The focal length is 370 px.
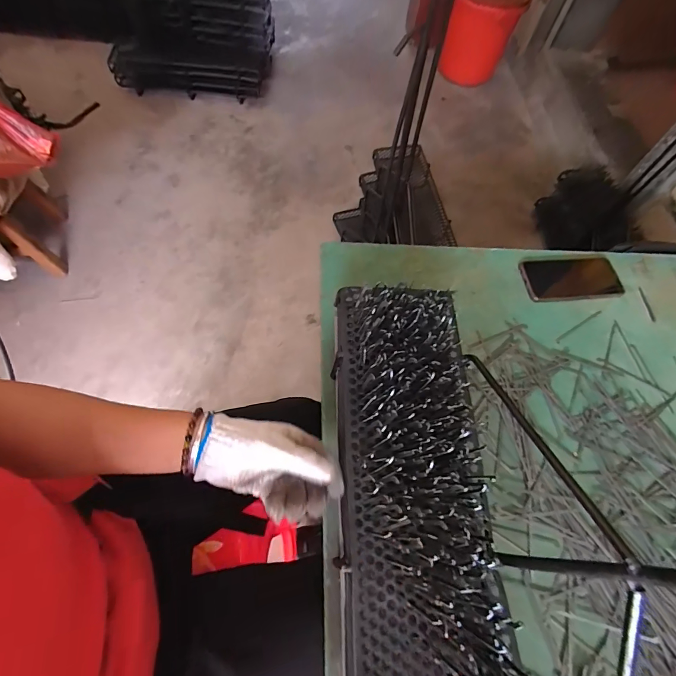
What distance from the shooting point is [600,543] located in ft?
1.434

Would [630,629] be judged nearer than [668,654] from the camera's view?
Yes

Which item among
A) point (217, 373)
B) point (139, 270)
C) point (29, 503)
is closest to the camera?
point (29, 503)

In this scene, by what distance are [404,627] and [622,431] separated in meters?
0.405

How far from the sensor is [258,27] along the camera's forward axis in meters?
1.613

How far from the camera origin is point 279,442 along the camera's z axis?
35.1 centimetres

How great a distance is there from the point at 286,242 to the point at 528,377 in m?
1.021

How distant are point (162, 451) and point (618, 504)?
21.10 inches

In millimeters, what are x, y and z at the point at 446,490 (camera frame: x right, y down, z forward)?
(99, 139, 342)

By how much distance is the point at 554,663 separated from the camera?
0.391m

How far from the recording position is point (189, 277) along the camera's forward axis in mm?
1277

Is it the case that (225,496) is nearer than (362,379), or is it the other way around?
(362,379)

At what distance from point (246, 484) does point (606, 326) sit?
1.922 feet

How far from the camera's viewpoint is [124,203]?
1.450 meters

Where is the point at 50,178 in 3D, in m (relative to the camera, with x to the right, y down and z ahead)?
(-1.077, -0.599, 1.402)

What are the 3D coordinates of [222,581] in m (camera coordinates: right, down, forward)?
(-0.147, 0.310, 0.476)

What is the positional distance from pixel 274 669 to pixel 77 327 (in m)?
1.166

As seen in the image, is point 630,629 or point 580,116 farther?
point 580,116

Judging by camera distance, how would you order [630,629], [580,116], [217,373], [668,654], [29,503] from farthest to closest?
1. [580,116]
2. [217,373]
3. [668,654]
4. [29,503]
5. [630,629]

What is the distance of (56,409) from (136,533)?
15.7 cm

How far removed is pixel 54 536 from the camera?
28.5 centimetres

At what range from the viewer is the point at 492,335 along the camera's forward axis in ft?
1.866

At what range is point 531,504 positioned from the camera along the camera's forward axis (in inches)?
17.78
